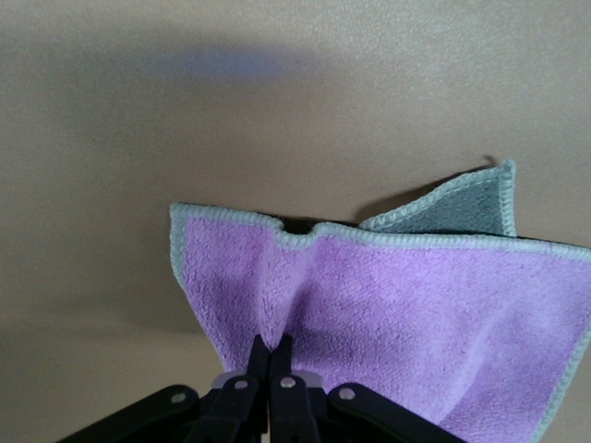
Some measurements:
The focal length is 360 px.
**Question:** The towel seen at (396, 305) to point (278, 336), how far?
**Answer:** 51 millimeters.

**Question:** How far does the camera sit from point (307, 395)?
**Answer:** 111 millimeters.

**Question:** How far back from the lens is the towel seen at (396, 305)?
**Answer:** 151 millimeters.

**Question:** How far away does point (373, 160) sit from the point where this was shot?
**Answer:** 140 millimeters.

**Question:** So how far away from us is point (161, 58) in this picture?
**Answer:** 125 millimeters.

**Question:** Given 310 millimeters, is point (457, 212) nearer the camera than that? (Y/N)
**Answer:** Y.

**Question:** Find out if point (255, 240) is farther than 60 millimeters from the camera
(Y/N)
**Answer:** Y.

